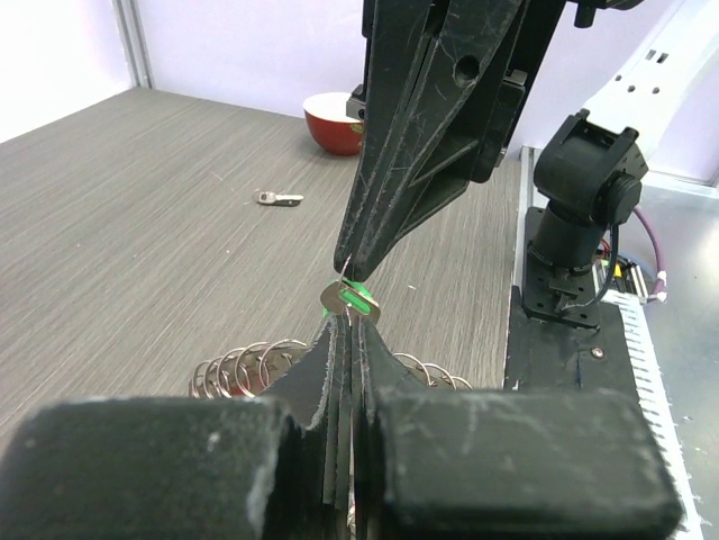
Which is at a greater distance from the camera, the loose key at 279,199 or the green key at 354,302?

the loose key

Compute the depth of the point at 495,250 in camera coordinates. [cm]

49cm

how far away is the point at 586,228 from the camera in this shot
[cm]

42cm

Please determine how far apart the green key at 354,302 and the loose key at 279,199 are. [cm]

39cm

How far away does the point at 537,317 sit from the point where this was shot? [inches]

16in

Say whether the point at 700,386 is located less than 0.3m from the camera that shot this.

no

